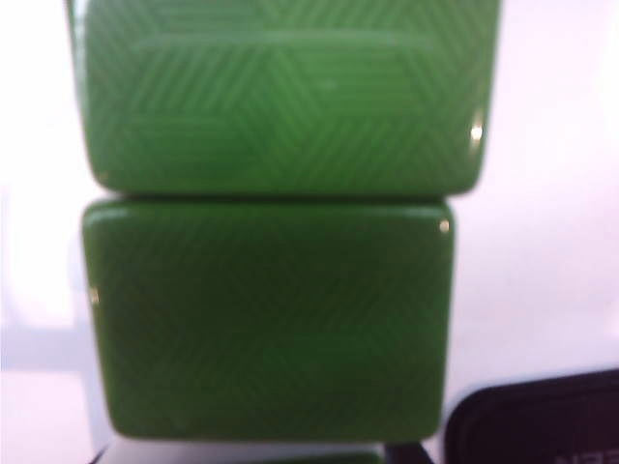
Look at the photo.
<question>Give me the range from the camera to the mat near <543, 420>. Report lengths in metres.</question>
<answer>0.102 m</answer>
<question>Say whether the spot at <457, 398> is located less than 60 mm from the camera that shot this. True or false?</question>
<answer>false</answer>
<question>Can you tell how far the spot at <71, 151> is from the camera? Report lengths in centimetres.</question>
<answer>9.1 cm</answer>
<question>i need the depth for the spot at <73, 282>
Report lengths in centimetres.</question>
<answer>9.9 cm</answer>
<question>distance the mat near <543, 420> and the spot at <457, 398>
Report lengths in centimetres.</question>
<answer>1.9 cm</answer>
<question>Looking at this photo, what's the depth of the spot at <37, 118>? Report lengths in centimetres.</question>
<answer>9.0 cm</answer>
